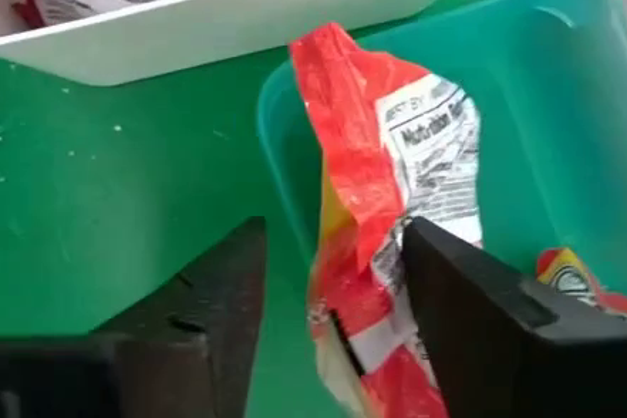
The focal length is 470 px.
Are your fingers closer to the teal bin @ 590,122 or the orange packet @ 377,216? The orange packet.
